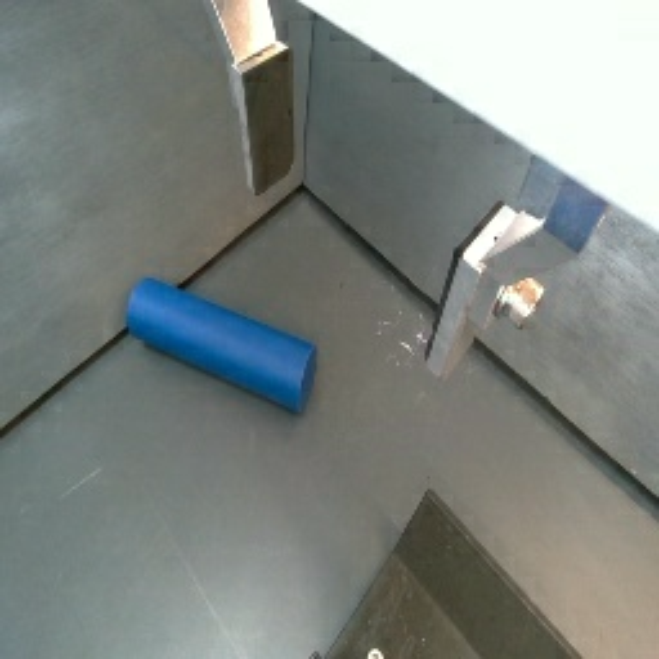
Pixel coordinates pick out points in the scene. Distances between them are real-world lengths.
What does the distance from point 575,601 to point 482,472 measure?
0.078 m

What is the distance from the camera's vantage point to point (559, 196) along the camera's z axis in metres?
0.089

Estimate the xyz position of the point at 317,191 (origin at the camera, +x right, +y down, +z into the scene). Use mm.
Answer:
(-4, -110, 422)

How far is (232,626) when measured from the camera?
0.248 m

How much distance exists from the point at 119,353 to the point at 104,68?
0.175 metres

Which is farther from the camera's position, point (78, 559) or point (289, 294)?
point (289, 294)

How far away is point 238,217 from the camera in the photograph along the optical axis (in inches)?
15.42

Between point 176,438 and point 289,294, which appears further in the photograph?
point 289,294

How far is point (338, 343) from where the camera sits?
0.345 m

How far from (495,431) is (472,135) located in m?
0.185

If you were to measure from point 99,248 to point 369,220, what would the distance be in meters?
0.238

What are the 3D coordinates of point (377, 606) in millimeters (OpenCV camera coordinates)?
(34, 127, 247)

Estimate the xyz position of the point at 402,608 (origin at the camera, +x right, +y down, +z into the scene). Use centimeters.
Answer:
(5.0, 12.7, 24.6)

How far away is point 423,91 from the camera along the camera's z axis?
1.184 feet

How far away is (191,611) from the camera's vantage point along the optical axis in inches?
9.90

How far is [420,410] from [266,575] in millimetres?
146

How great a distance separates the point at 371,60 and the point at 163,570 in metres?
0.371

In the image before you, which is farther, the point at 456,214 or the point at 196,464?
the point at 456,214

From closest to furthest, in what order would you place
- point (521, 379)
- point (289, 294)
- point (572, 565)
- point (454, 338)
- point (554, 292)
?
1. point (454, 338)
2. point (572, 565)
3. point (554, 292)
4. point (521, 379)
5. point (289, 294)

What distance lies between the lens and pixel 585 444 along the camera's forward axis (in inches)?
11.92

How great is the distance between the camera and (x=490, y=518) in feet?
0.910

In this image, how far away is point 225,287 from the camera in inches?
14.74

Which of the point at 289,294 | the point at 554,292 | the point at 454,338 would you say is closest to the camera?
the point at 454,338
